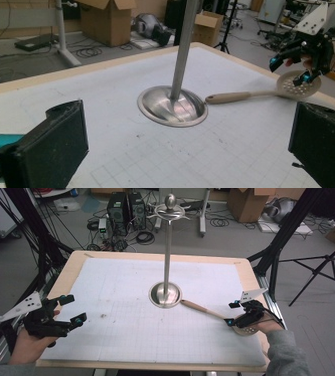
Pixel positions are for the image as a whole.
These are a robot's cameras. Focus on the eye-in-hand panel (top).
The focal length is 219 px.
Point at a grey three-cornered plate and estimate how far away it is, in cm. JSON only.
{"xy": [316, 20], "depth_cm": 46.3}
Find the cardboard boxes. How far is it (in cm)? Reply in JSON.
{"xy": [106, 16], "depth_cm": 221.4}
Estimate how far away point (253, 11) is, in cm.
480.8
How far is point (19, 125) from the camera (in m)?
0.351
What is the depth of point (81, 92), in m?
0.458
